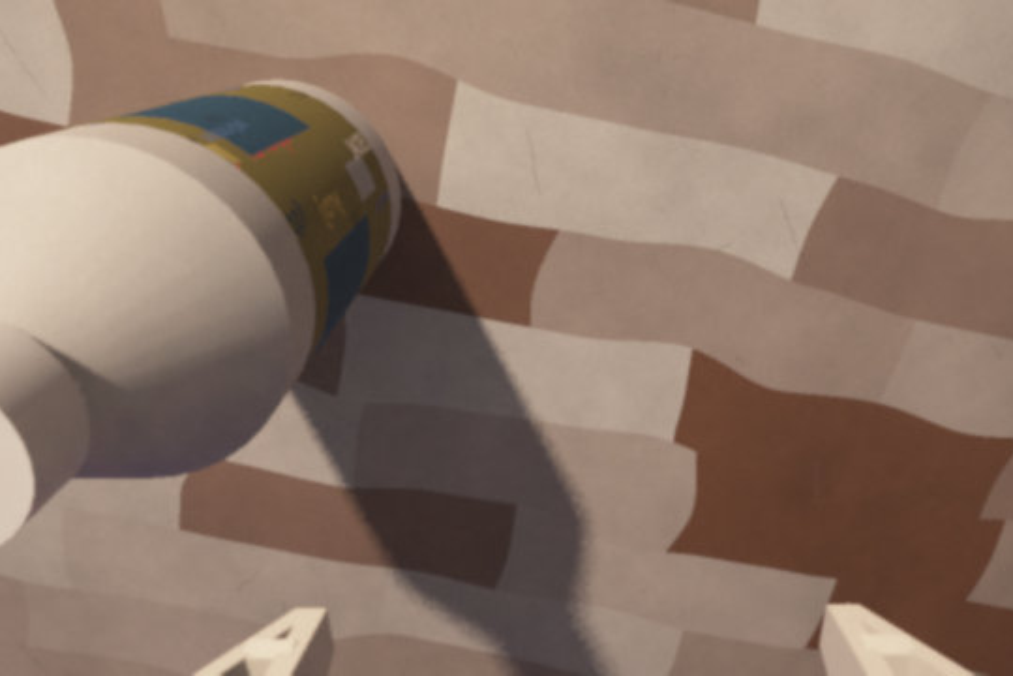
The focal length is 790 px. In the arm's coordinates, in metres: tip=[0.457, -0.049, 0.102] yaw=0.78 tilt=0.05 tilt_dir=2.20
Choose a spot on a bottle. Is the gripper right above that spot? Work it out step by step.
Bottle: at (152, 288)
Where the gripper would land: (567, 299)
Gap right in the image: about -0.064 m
Gap up in the image: about 0.048 m
Image right, in the arm's axes = (cos(yaw), sin(yaw)) = (cos(0.78), sin(0.78)) = (0.711, 0.703)
Image up, in the arm's axes = (-sin(yaw), cos(yaw)) = (-0.703, 0.711)
Move = gap right * image right + gap up * image up = -0.064 * (0.711, 0.703) + 0.048 * (-0.703, 0.711) = (-0.079, -0.011) m
Goal = tip + move = (0.457, -0.049) + (-0.079, -0.011) = (0.378, -0.060) m
Distance to move = sqrt((-0.079)^2 + (-0.011)^2) = 0.080 m
Lined up (within 0.02 m)? 0.080 >= 0.02, so no
